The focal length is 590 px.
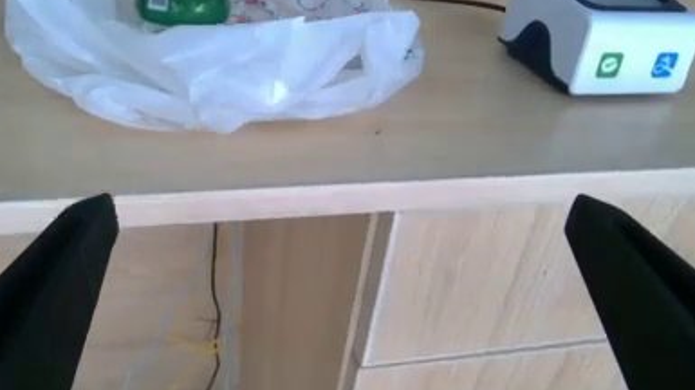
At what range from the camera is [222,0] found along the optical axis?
1.433ft

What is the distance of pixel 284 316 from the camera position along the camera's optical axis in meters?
0.617

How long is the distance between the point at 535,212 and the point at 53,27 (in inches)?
11.75

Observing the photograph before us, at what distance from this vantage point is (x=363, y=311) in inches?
15.18

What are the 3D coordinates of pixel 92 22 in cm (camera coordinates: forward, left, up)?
(32.4, 14.0, 9.5)

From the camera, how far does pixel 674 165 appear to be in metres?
0.370

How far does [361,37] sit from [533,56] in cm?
24.7

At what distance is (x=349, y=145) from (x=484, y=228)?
0.302 feet

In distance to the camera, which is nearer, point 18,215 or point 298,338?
point 18,215

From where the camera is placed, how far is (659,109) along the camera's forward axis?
44.4 cm

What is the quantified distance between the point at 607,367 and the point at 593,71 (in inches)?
9.17

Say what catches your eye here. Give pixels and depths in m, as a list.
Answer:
- white shopping bag (213,55): 0.254 m
- white scanner (607,26): 0.421 m

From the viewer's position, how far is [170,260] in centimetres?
89.9

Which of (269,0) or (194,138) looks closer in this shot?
(194,138)

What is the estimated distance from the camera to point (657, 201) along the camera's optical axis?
1.250 ft

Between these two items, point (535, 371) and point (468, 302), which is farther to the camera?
point (535, 371)

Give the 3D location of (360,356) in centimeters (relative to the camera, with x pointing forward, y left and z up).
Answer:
(40.3, -0.9, -11.2)

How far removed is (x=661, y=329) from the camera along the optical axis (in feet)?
0.332
